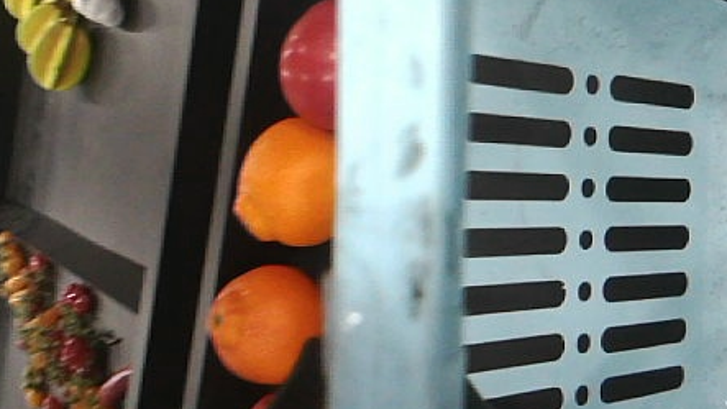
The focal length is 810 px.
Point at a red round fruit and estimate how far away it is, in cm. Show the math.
Pixel: (310, 45)
Edge pixels: (307, 10), (307, 120)
Size in the image = 120 - 10 = 110 px
Physical size ≈ 7.5 cm
Depth = focal length × physical size / size in the image = 810 × 7.5 / 110 = 55.2 cm
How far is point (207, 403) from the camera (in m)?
0.667
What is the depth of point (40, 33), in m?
1.075
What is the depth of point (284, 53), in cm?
55.7
